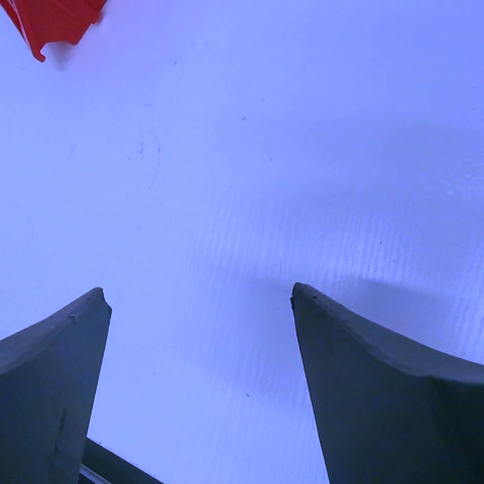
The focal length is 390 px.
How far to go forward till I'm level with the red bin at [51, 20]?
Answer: 26.4 cm
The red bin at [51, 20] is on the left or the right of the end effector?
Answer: Left
